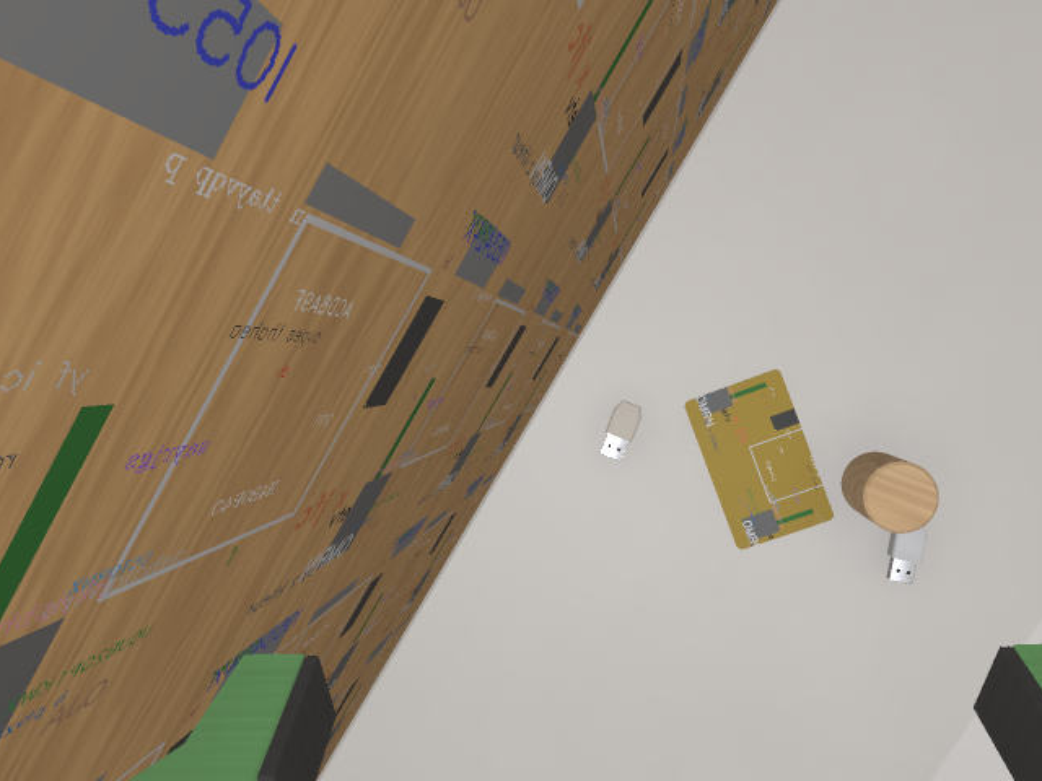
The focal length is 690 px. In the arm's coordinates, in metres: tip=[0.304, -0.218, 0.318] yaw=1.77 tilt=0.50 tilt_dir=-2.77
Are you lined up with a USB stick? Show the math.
USB stick: at (621, 430)
Going straight down, the gripper lands at: (642, 439)
Offset right in the image ≈ -0.011 m
Offset up in the image ≈ 0.005 m
Image right, in the arm's axes = (cos(yaw), sin(yaw)) = (cos(1.77), sin(1.77)) = (-0.198, 0.980)
Image up, in the arm's axes = (-sin(yaw), cos(yaw)) = (-0.980, -0.198)
Move = offset right × image right + offset up × image up = -0.011 × (-0.198, 0.980) + 0.005 × (-0.980, -0.198) = (-0.003, -0.012) m
Goal = tip + move = (0.304, -0.218) + (-0.003, -0.012) = (0.301, -0.230) m
Distance to move = √((-0.003)² + (-0.012)²) = 0.012 m
Lined up (within 0.02 m)? 0.012 < 0.02, so yes
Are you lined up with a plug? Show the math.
Plug: at (906, 555)
Going straight down, the gripper lands at: (642, 439)
Offset right in the image ≈ 0.135 m
Offset up in the image ≈ -0.061 m
Image right, in the arm's axes = (cos(yaw), sin(yaw)) = (cos(1.77), sin(1.77)) = (-0.198, 0.980)
Image up, in the arm's axes = (-sin(yaw), cos(yaw)) = (-0.980, -0.198)
Move = offset right × image right + offset up × image up = 0.135 × (-0.198, 0.980) + (-0.061) × (-0.980, -0.198) = (0.033, 0.144) m
Goal = tip + move = (0.304, -0.218) + (0.033, 0.144) = (0.337, -0.074) m
Distance to move = √(0.033² + 0.144²) = 0.148 m
Lined up (within 0.02 m)? 0.148 ≥ 0.02, so no
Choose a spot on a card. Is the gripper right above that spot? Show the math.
Card: at (759, 459)
Going straight down, the gripper lands at: (642, 439)
Offset right in the image ≈ 0.062 m
Offset up in the image ≈ -0.011 m
Image right, in the arm's axes = (cos(yaw), sin(yaw)) = (cos(1.77), sin(1.77)) = (-0.198, 0.980)
Image up, in the arm's axes = (-sin(yaw), cos(yaw)) = (-0.980, -0.198)
Move = offset right × image right + offset up × image up = 0.062 × (-0.198, 0.980) + (-0.011) × (-0.980, -0.198) = (-0.001, 0.063) m
Goal = tip + move = (0.304, -0.218) + (-0.001, 0.063) = (0.303, -0.155) m
Distance to move = √((-0.001)² + 0.063²) = 0.063 m
Lined up (within 0.02 m)? 0.063 ≥ 0.02, so no
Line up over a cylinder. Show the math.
Cylinder: at (889, 492)
Going straight down, the gripper lands at: (642, 439)
Offset right in the image ≈ 0.116 m
Offset up in the image ≈ -0.021 m
Image right, in the arm's axes = (cos(yaw), sin(yaw)) = (cos(1.77), sin(1.77)) = (-0.198, 0.980)
Image up, in the arm's axes = (-sin(yaw), cos(yaw)) = (-0.980, -0.198)
Move = offset right × image right + offset up × image up = 0.116 × (-0.198, 0.980) + (-0.021) × (-0.980, -0.198) = (-0.002, 0.118) m
Goal = tip + move = (0.304, -0.218) + (-0.002, 0.118) = (0.302, -0.100) m
Distance to move = √((-0.002)² + 0.118²) = 0.118 m
Already lined up (within 0.02 m)? 0.118 ≥ 0.02, so no
